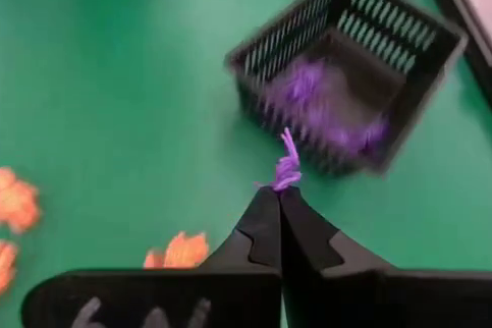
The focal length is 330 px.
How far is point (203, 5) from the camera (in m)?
0.299
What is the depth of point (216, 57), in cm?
27.1
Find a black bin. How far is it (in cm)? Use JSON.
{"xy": [349, 59], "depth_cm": 29.0}
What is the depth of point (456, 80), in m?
0.301
